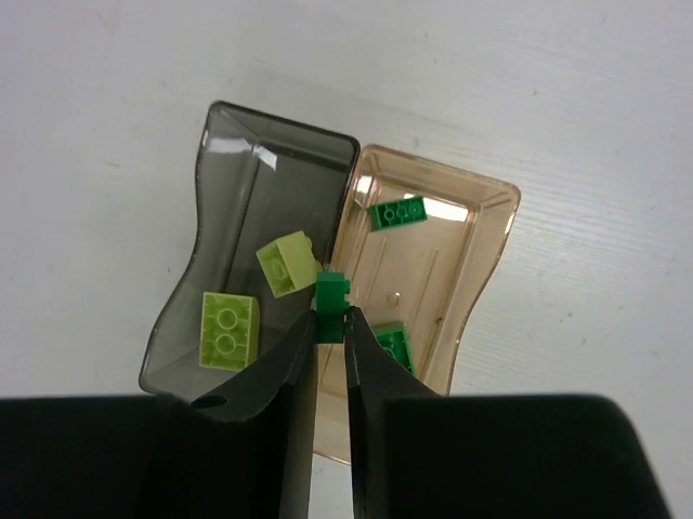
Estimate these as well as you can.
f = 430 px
**Question:** How far is the point at (245, 244) from where the picture was taken?
**Answer:** 284 mm

**Question:** distance from camera to the point at (207, 314)?
**Answer:** 265 mm

**Question:** What's the camera's distance to the point at (257, 79)?
**Answer:** 276 mm

**Question:** I'd like to know the distance between the point at (550, 338) and the point at (257, 79).
**Answer:** 250 mm

**Question:** Guess how far the point at (550, 338) is from the lens.
**Answer:** 268 mm

**Question:** From this vantage point, how far off is the point at (431, 44)?
**Answer:** 263 mm

